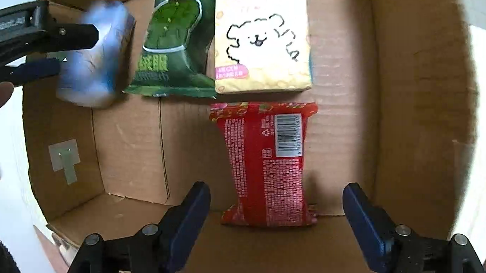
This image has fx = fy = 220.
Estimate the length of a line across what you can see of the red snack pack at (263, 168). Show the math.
True size ~ 9.3 cm
Edges: (263, 102), (263, 227)
Size in pixels = 227 - 102 = 125 px
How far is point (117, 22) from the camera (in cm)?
15.0
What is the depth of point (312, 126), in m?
0.170
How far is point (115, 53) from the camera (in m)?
0.155
